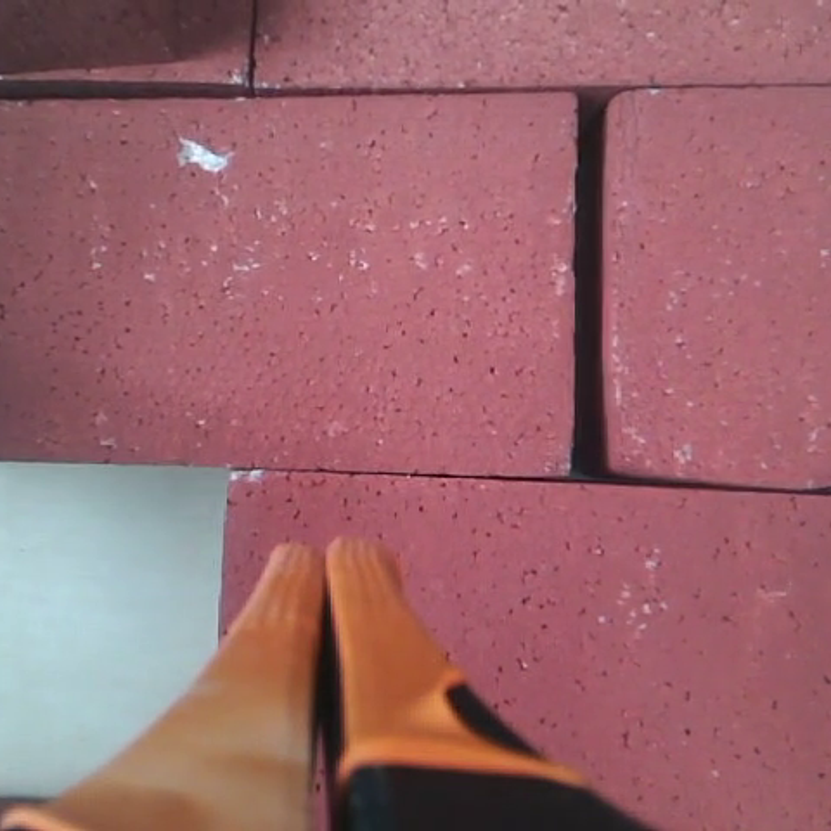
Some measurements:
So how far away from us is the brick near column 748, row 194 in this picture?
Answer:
The camera sees the brick near column 748, row 194 at a depth of 10 in.
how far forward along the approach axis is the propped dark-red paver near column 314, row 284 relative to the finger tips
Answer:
The along-axis distance from the fingertips to the propped dark-red paver near column 314, row 284 works out to 6 in.
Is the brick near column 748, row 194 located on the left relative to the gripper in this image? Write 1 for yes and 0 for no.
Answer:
0
